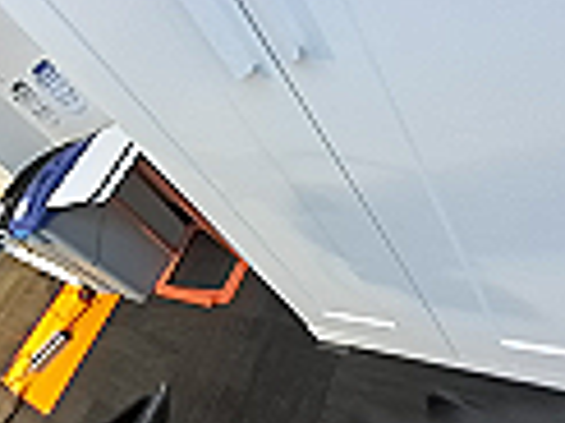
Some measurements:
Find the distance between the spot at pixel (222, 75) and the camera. It's about 54.3 cm away.
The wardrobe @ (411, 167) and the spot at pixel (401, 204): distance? Approximately 8.4 cm.
